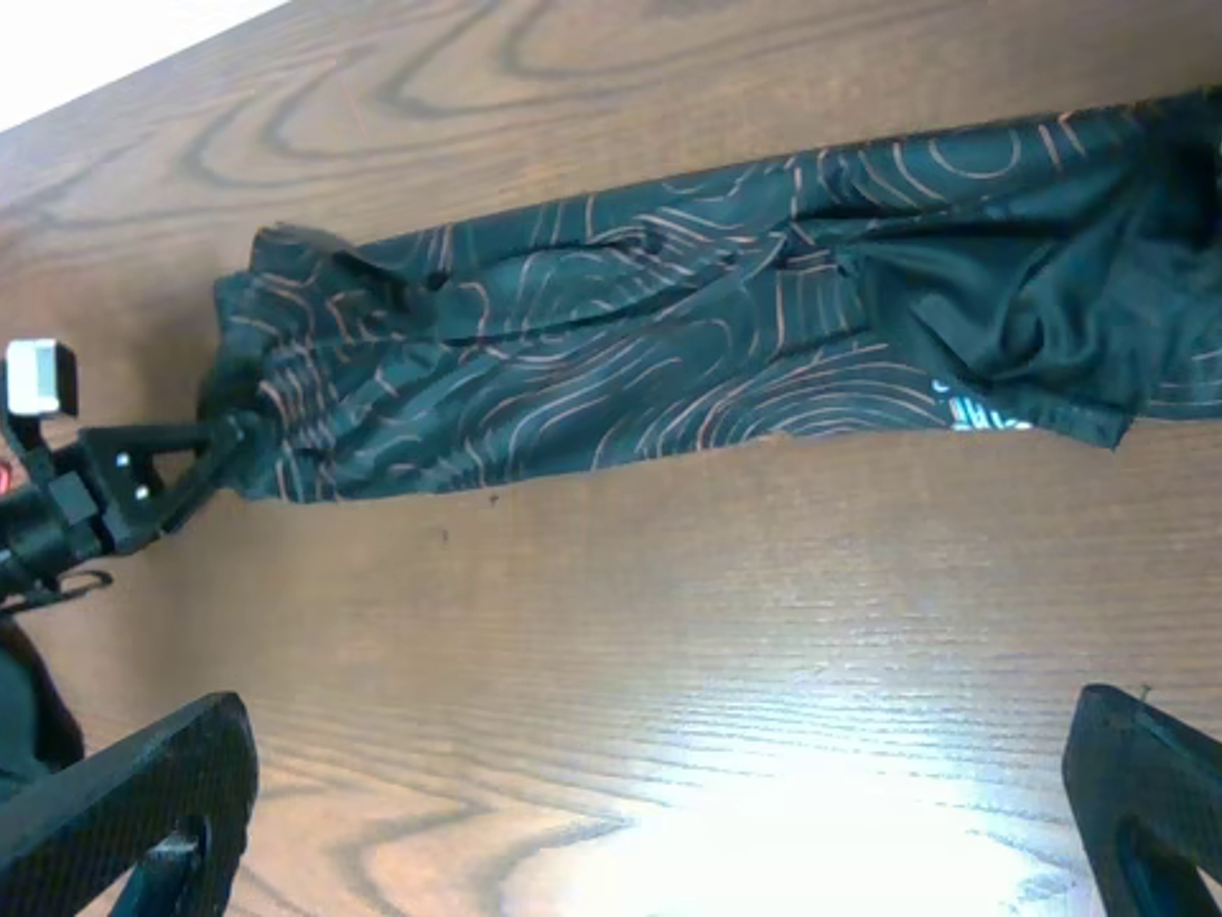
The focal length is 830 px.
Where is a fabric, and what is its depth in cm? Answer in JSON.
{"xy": [1179, 258], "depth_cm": 28.2}
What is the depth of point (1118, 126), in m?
0.329
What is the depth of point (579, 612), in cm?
42.1
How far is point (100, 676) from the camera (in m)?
0.586
